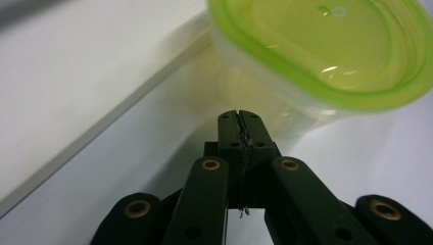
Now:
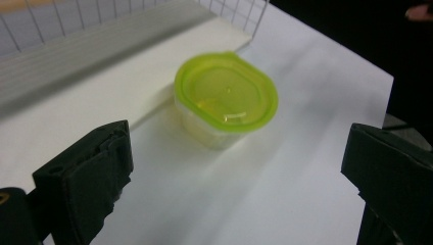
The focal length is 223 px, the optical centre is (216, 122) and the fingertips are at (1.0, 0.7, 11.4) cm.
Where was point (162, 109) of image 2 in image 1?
[183, 65]
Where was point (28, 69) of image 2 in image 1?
out of view
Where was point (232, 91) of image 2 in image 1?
[330, 15]
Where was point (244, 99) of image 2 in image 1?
[357, 37]
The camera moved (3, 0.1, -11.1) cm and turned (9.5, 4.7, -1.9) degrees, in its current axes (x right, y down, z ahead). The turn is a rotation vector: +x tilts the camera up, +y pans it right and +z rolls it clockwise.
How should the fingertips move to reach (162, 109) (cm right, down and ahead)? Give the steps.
Match in image 1: (183, 65)
Lens distortion: small
Corrected for the turn = (183, 65) rotated by (-9.5, -4.7, 1.9) degrees = (167, 101)
Disparity in y = 101 - 109 = -8 px, too small to triangulate
Depth by eye ~ 26.1 cm
Right of the camera = (x - centre x) * depth / focal length = (162 - 216) * 26.1 / 223 = -6.3 cm
Down from the camera = (y - centre y) * depth / focal length = (109 - 122) * 26.1 / 223 = -1.5 cm
From the fingertips = (right, down, depth) - fingertips = (-6.3, -1.5, 26.1) - (1.0, 0.7, 11.4) = (-7.3, -2.2, 14.7) cm
If I closed now, would that point be between the fingertips? no
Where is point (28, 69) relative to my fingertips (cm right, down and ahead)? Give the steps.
Match in image 1: out of view, so can't triangulate
Depth by eye ~ 23.3 cm
Right of the camera ~ -20.0 cm
Down from the camera ~ -5.6 cm
From the fingertips = (right, down, depth) - fingertips = (-20.0, -5.6, 23.3) - (1.0, 0.7, 11.4) = (-21.0, -6.3, 11.9) cm
If I closed now, would that point be between the fingertips? no
